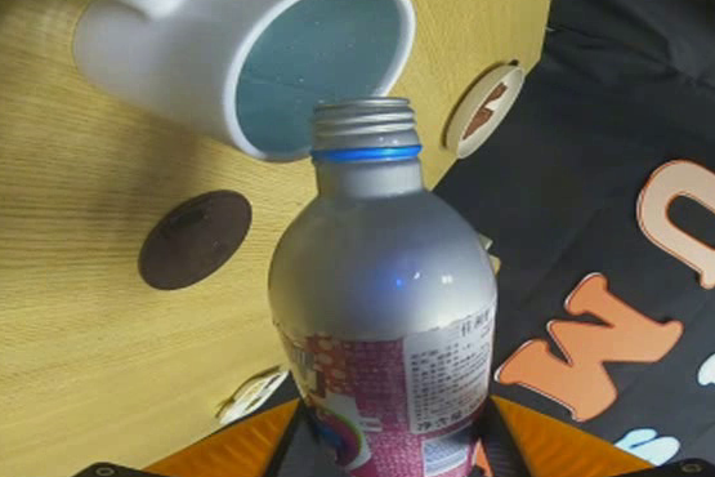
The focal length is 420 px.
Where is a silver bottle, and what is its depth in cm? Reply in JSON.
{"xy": [383, 290], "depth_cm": 9.8}
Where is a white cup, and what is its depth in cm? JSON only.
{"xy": [222, 45], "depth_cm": 9.7}
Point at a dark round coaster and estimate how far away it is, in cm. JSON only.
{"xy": [195, 239], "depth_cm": 28.4}
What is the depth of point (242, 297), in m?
0.40
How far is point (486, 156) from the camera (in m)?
0.89
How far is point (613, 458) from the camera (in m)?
0.09
